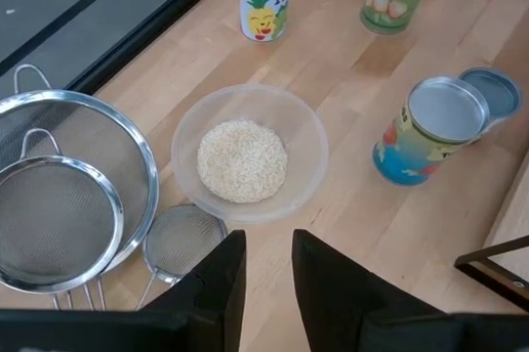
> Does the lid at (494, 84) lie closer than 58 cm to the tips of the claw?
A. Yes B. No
A
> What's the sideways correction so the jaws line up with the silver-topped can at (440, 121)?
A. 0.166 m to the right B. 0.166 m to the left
A
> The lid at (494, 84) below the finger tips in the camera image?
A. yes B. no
B
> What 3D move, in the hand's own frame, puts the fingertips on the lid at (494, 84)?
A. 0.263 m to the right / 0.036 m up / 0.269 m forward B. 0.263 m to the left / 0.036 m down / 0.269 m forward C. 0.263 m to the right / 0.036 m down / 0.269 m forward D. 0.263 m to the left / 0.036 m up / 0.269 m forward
A
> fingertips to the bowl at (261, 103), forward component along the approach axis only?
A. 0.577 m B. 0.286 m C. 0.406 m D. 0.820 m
B
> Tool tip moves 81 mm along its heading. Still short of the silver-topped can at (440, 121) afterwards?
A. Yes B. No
A
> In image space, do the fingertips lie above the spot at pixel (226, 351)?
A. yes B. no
A
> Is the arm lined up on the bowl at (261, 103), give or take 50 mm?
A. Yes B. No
A
